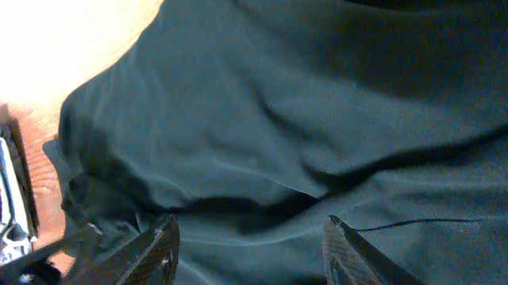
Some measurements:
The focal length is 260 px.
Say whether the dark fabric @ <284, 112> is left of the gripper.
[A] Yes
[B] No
[B]
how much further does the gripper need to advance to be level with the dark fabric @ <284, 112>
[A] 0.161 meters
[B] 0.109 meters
[B]
